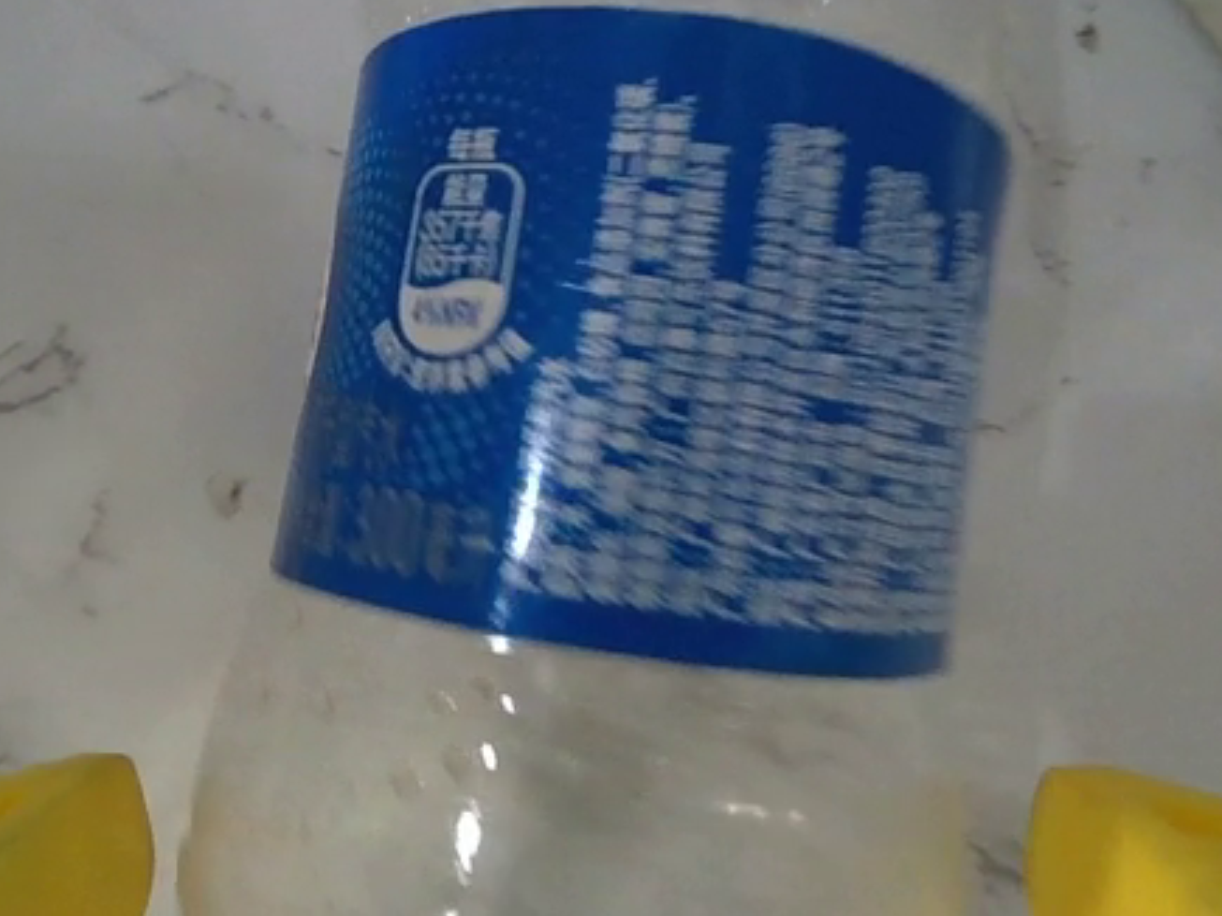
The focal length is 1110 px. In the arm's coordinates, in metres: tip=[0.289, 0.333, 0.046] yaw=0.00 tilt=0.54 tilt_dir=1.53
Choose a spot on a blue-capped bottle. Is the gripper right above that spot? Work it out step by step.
Blue-capped bottle: pixel (574, 779)
Spot straight below the gripper: (585, 746)
Gap right in the picture ≈ -0.001 m
Gap up in the picture ≈ -0.004 m
Picture right, in the arm's axes = (cos(yaw), sin(yaw)) = (cos(0.00), sin(0.00)) = (1.000, 0.000)
Picture up, in the arm's axes = (-sin(yaw), cos(yaw)) = (0.000, 1.000)
Move = gap right · picture right + gap up · picture up = -0.001 · (1.000, 0.000) + (-0.004) · (0.000, 1.000) = (-0.001, -0.004) m
New position = tip + move = (0.289, 0.333) + (-0.001, -0.004) = (0.288, 0.329) m
Length of the move = √((-0.001)² + (-0.004)²) = 0.004 m
Lined up (within 0.02 m)? 0.004 < 0.02, so yes
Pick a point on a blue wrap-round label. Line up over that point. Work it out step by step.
Blue wrap-round label: pixel (644, 380)
Spot straight below the gripper: (585, 746)
Gap right in the picture ≈ 0.003 m
Gap up in the picture ≈ 0.034 m
Picture right, in the arm's axes = (cos(yaw), sin(yaw)) = (cos(0.00), sin(0.00)) = (1.000, 0.000)
Picture up, in the arm's axes = (-sin(yaw), cos(yaw)) = (0.000, 1.000)
Move = gap right · picture right + gap up · picture up = 0.003 · (1.000, 0.000) + 0.034 · (0.000, 1.000) = (0.003, 0.034) m
New position = tip + move = (0.289, 0.333) + (0.003, 0.034) = (0.292, 0.367) m
Length of the move = √(0.003² + 0.034²) = 0.034 m
Lined up before moving (within 0.02 m)? 0.034 ≥ 0.02, so no
